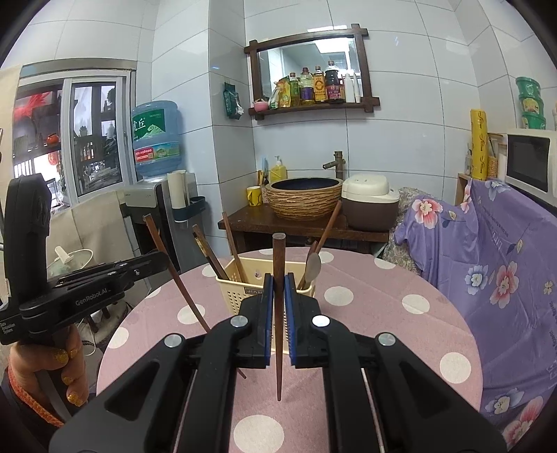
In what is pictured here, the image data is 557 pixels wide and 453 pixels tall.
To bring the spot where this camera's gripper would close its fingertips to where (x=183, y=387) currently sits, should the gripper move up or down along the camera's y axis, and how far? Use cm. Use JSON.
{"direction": "down", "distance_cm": 1.9}

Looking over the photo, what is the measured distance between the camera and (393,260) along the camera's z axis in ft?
2.457

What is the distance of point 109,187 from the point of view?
35.90 inches

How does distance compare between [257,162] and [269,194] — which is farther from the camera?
[257,162]

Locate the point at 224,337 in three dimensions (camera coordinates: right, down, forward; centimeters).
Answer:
(-2.0, 4.1, 6.9)

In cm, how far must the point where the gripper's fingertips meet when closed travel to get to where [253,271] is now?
23.1

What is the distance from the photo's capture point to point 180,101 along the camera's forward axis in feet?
3.086

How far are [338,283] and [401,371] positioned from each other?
0.484 meters

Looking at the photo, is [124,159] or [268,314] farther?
[124,159]

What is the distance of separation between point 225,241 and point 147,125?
739 mm

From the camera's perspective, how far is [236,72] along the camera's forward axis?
3.377ft

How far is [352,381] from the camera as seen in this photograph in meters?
0.049

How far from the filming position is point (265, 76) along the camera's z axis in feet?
3.685

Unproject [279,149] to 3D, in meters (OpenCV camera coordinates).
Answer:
(0.007, -0.466, 1.265)

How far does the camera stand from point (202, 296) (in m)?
0.495

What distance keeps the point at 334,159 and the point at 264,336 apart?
1.215 m

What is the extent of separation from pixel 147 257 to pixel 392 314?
44.1 centimetres

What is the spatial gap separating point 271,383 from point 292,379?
0.114ft

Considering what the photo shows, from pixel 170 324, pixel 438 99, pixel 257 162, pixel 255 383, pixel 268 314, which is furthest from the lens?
pixel 257 162

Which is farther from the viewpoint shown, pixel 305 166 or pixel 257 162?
pixel 257 162

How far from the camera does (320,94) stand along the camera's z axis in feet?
3.204

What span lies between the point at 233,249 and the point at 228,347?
29.1 centimetres

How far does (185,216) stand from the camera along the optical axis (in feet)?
3.036

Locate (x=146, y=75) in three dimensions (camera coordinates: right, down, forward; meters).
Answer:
(-0.837, -0.958, 0.916)

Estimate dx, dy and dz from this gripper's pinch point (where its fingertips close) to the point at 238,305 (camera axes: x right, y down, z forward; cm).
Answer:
(-6.2, 8.7, 18.0)

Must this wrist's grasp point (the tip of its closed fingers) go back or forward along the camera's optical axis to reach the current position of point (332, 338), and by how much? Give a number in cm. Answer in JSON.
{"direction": "back", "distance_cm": 6.0}

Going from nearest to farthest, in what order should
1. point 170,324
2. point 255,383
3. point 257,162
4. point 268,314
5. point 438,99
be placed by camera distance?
point 268,314 < point 255,383 < point 170,324 < point 438,99 < point 257,162
